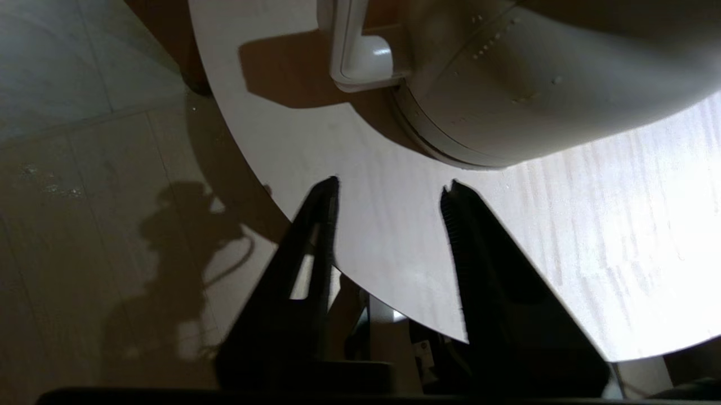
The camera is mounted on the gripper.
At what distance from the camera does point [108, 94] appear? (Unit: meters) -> 1.064 m.
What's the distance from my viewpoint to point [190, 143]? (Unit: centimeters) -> 109.3 cm.
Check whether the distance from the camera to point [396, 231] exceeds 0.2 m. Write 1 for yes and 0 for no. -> 1
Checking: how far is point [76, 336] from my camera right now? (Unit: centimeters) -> 105.0 cm.
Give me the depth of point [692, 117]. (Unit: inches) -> 12.4 in.
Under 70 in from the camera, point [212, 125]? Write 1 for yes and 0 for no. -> 1
